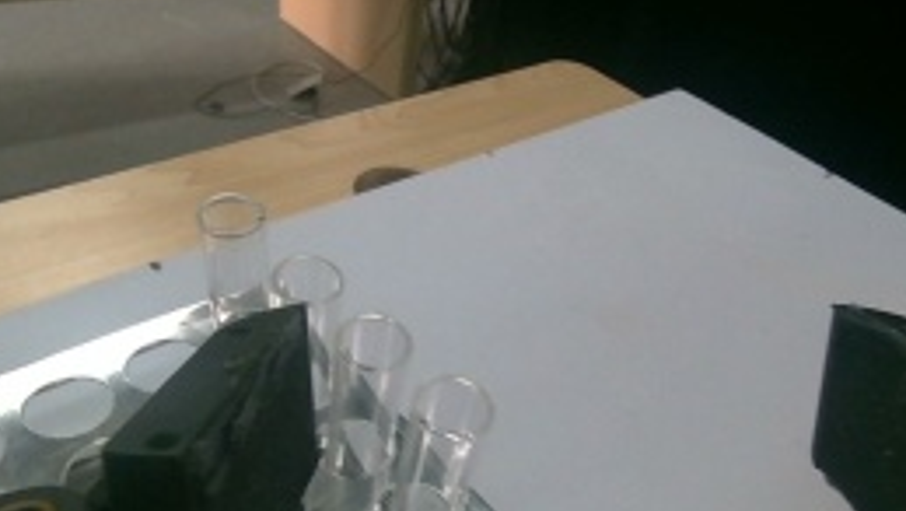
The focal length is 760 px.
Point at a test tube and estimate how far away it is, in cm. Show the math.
Position in the image: (229, 211)
Opposite edges: (207, 261), (266, 252)
Size in the image = sqrt((266 - 207)**2 + (261 - 252)**2) = 60 px
True size ~ 1.3 cm
Distance from the camera = focal length * true size / size in the image = 760 * 1.3 / 60 = 16.5 cm
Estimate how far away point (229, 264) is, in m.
0.17
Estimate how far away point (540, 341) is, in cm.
32.7
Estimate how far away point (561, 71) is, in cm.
58.6
